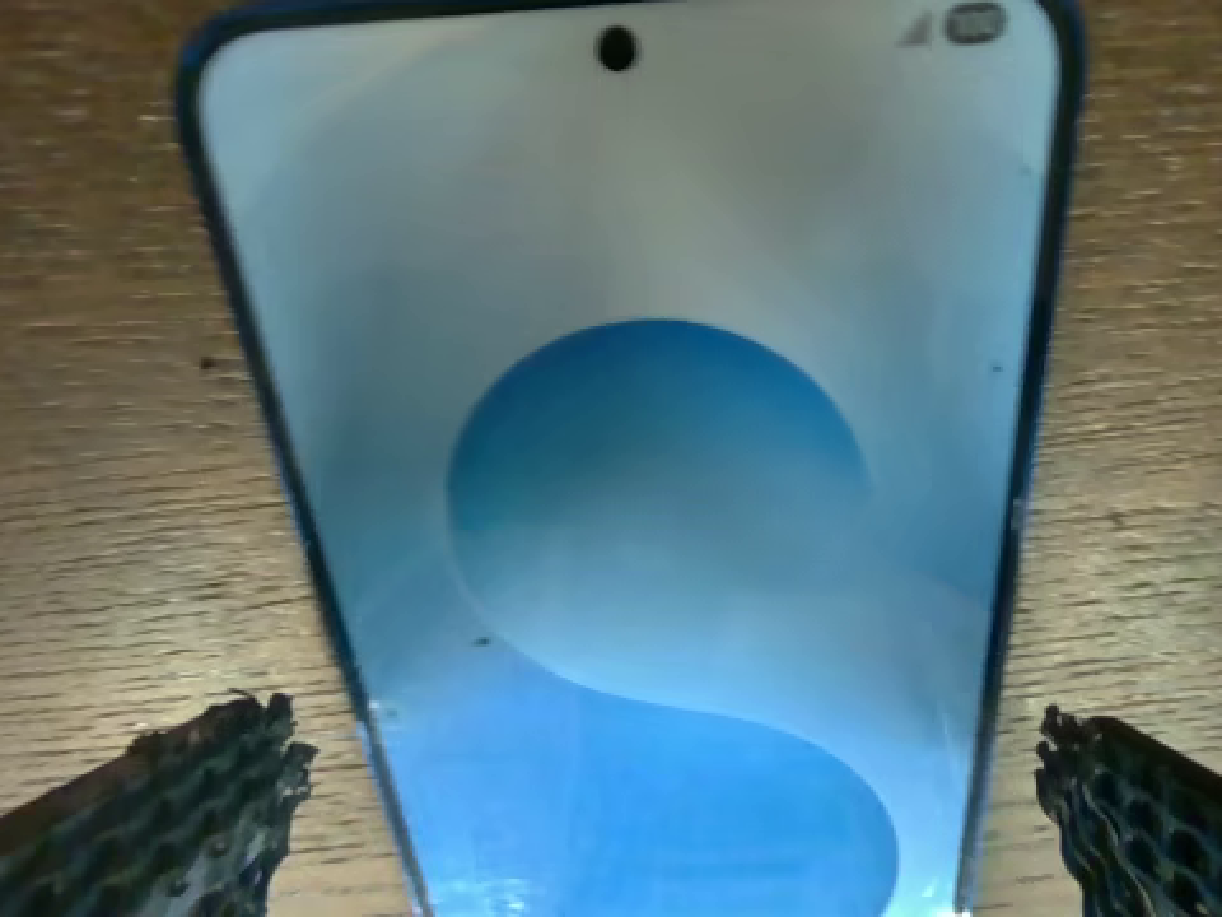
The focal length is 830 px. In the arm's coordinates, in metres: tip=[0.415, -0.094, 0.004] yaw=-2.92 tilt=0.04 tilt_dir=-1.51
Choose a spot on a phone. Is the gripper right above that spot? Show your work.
Phone: at (640, 240)
Spot straight below the gripper: (681, 713)
Offset right in the image ≈ -0.004 m
Offset up in the image ≈ 0.055 m
Image right, in the arm's axes = (cos(yaw), sin(yaw)) = (cos(-2.92), sin(-2.92)) = (-0.976, -0.220)
Image up, in the arm's axes = (-sin(yaw), cos(yaw)) = (0.220, -0.976)
Move = offset right * image right + offset up * image up = -0.004 * (-0.976, -0.220) + 0.055 * (0.220, -0.976) = (0.016, -0.053) m
Target = tip + move = (0.415, -0.094) + (0.016, -0.053) = (0.431, -0.147) m
Distance to move = sqrt(0.016^2 + (-0.053)^2) = 0.055 m
Lined up (within 0.02 m)? 0.055 >= 0.02, so no
